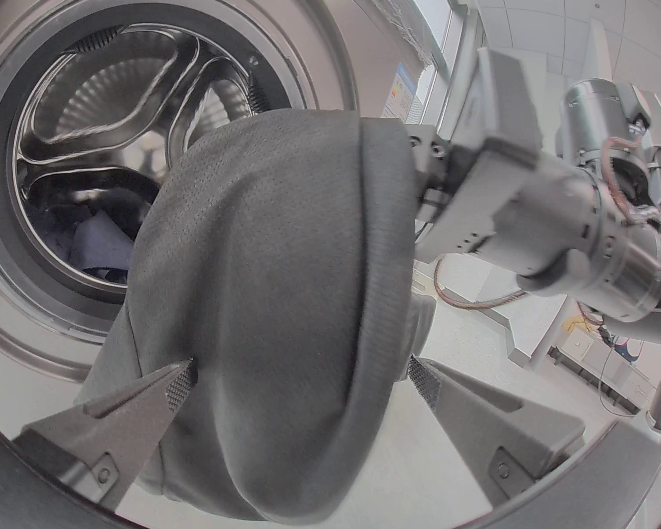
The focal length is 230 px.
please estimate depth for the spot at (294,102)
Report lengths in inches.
About 7.1 inches.
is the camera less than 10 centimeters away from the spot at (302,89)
No.
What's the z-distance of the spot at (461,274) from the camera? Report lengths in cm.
About 218.1 centimeters.
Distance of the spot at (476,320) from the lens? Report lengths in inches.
About 77.9 inches.
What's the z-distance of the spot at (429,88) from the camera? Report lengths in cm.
About 158.0 centimeters.
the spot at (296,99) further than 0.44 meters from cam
No.
